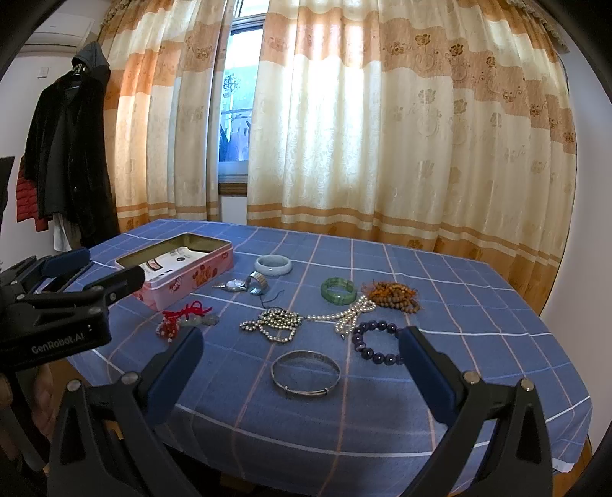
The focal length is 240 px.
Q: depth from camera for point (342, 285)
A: 40.5 cm
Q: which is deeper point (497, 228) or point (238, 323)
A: Point (497, 228)
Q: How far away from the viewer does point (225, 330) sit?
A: 28.1 cm
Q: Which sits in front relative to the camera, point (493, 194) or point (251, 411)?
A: Point (251, 411)
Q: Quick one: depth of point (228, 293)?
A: 36.4 cm
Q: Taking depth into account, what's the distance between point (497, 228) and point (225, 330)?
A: 124.9 cm
